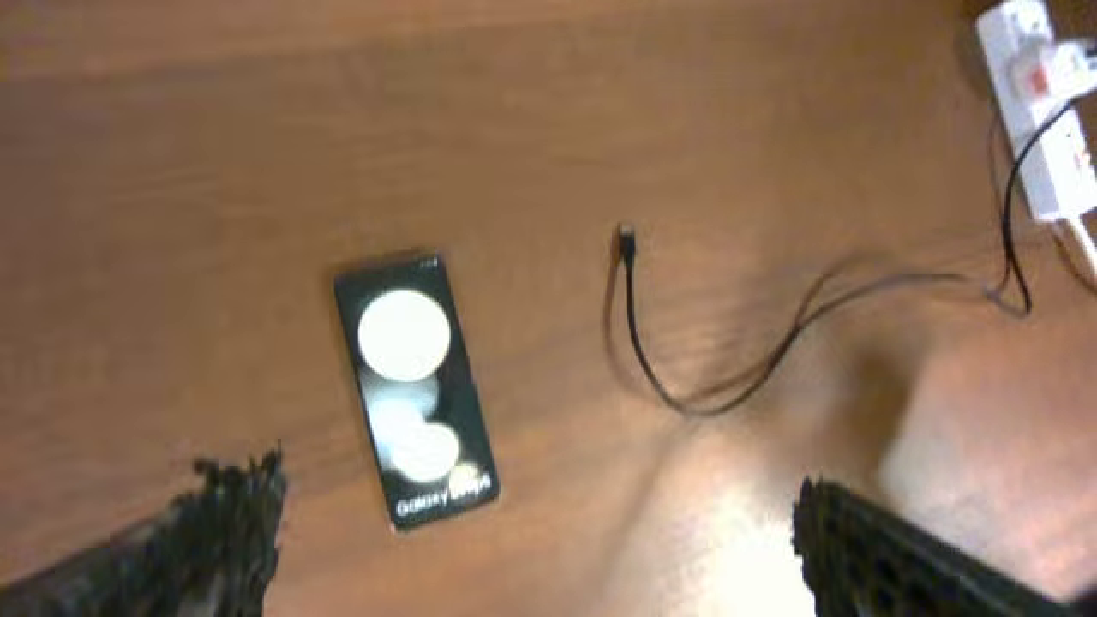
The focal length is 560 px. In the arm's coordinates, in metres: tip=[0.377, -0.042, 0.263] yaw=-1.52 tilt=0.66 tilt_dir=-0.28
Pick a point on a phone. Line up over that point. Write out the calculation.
Phone: pixel (417, 391)
Where the gripper would land: (441, 426)
Gap right in the picture ≈ -0.016 m
Gap up in the picture ≈ 0.022 m
Picture right, in the arm's axes = (cos(yaw), sin(yaw)) = (cos(-1.52), sin(-1.52)) = (0.051, -0.999)
Picture up, in the arm's axes = (-sin(yaw), cos(yaw)) = (0.999, 0.051)
Move = gap right * picture right + gap up * picture up = -0.016 * (0.051, -0.999) + 0.022 * (0.999, 0.051) = (0.021, 0.017) m
Target = tip + move = (0.377, -0.042) + (0.021, 0.017) = (0.398, -0.025) m
Length of the move = sqrt(0.021^2 + 0.017^2) = 0.027 m
Lined up before the move (within 0.02 m)? 0.027 >= 0.02, so no
